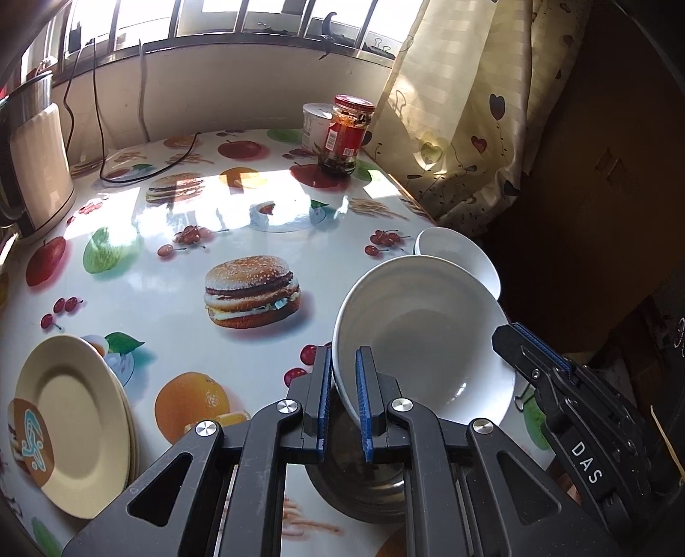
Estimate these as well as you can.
Q: Which has the larger distance to the camera, the table at pixel (171,326) or the white tub at pixel (317,124)?
A: white tub
Q: Tell me the distance from the viewpoint to the point at (141,364). Give it in cm. Digits only.
A: 16.7
Q: If you measured from the camera, would the point at (267,348) or the point at (165,402) be closer?
A: point at (165,402)
Q: Report the depth value at the point at (495,422). Give it in cm. Digits only.
A: 11.4
Q: what is distance of the point at (162,431) to the camera
Give it in cm. Digits only.
A: 14.4
Q: Estimate, in the real 3D scene, the distance from the table at pixel (171,326) to the white tub at pixel (317,124). Give it in cm. Digits only.
A: 39.2
Q: Which object, the point at (312,386) or the point at (140,135), has more distance to the camera?
A: point at (140,135)
Q: Roughly how far is the point at (140,135) from the point at (495,422) in the actual scene in cm? Digits only.
A: 70.5
